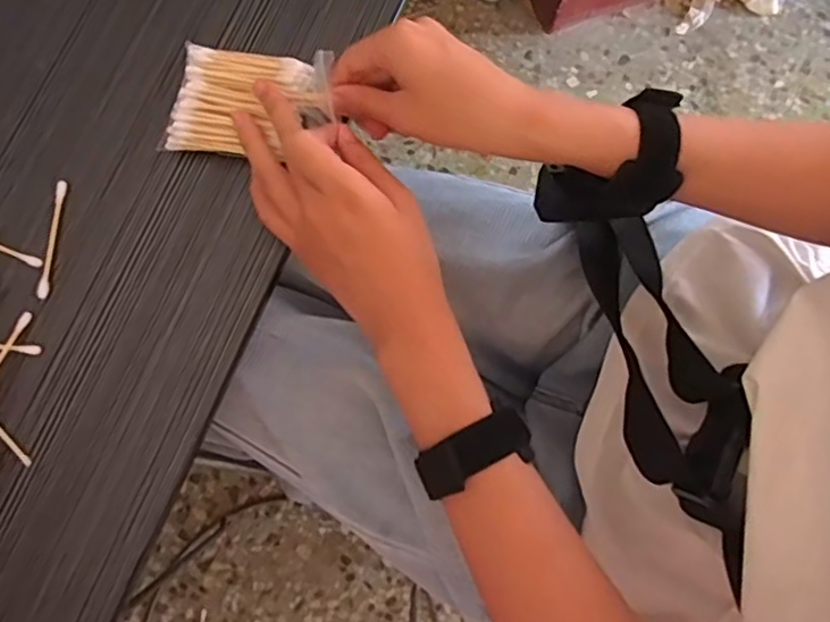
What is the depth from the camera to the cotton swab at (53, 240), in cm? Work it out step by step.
Edges: (62, 180), (41, 301)
Physical size across the line of sight ≈ 7.3 cm
Size in pixels = √((62 − 41)² + (301 − 180)²) = 123 px
Focal length ≈ 660 px
Distance from the camera = focal length × physical size / size in pixels = 660 × 7.3 / 123 = 39.2 cm
